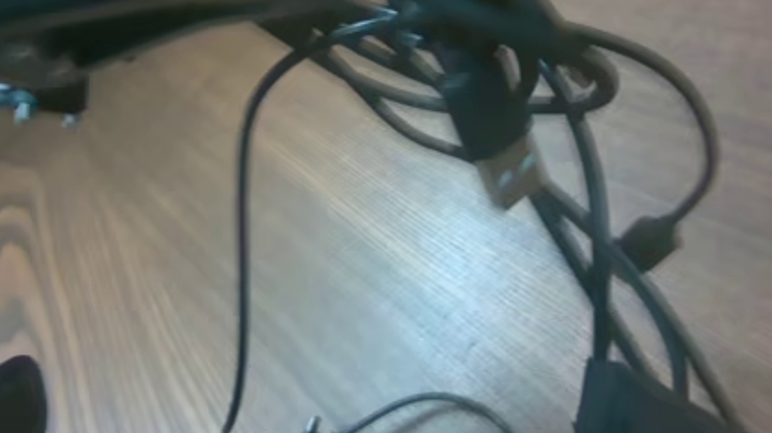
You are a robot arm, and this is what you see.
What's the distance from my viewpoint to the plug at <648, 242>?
Approximately 276 mm.
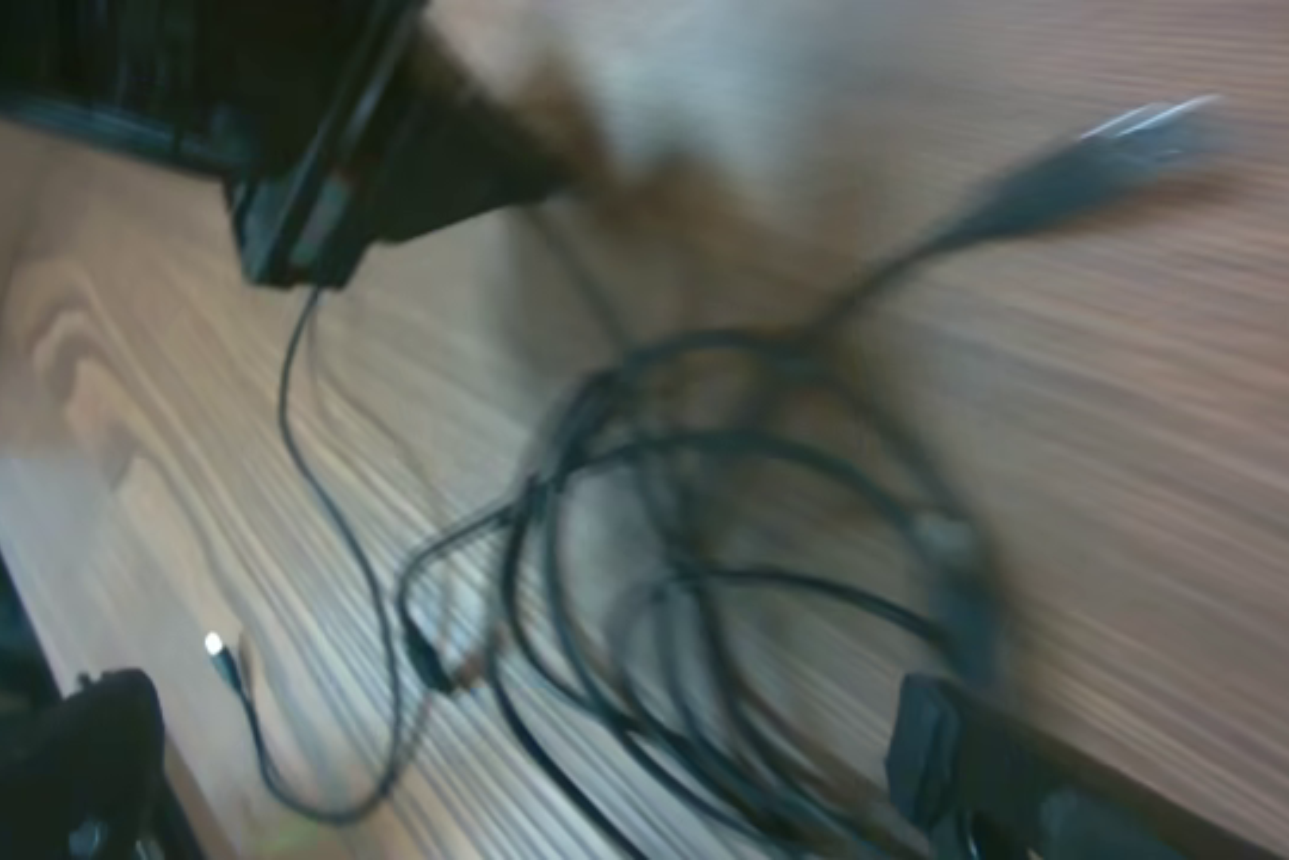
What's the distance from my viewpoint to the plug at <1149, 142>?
Approximately 168 mm.
